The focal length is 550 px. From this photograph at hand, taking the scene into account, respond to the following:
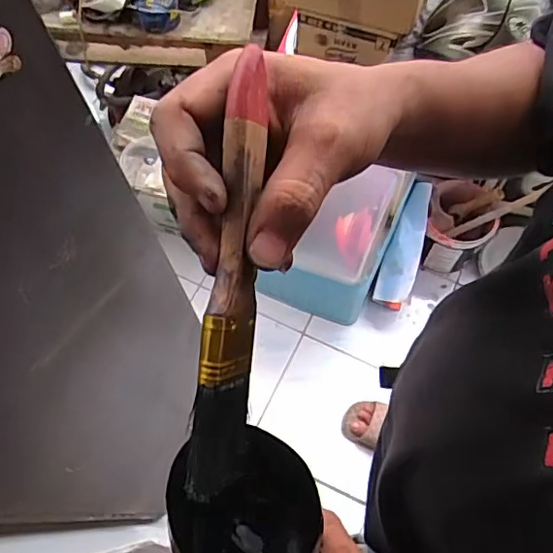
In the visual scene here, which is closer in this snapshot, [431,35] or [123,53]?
[431,35]

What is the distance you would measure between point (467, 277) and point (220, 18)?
883mm

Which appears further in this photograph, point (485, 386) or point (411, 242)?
point (411, 242)

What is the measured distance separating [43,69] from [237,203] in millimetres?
238

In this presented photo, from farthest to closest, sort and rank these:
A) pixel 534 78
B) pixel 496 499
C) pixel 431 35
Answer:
1. pixel 431 35
2. pixel 534 78
3. pixel 496 499

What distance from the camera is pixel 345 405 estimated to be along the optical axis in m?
1.31

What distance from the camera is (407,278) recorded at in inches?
51.86

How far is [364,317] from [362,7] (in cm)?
70.6

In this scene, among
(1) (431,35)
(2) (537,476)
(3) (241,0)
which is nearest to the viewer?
(2) (537,476)

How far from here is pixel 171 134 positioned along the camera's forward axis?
0.673ft

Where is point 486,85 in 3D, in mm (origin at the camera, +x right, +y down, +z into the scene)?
(126, -114, 331)

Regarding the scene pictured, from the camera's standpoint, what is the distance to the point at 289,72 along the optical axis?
22.4cm

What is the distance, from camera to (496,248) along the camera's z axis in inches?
57.95

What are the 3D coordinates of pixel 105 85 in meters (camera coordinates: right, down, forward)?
(-0.502, -0.559, 1.614)

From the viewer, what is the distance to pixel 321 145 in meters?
0.21

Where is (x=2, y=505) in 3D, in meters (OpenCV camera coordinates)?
(-0.271, 0.227, 0.544)

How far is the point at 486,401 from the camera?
320mm

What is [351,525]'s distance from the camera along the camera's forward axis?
3.870 feet

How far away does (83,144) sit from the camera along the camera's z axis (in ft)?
1.40

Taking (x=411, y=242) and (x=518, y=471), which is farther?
(x=411, y=242)

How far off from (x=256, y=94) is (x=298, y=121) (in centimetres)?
2.2

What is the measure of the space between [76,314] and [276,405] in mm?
810

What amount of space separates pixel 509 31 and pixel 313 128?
106.6 centimetres
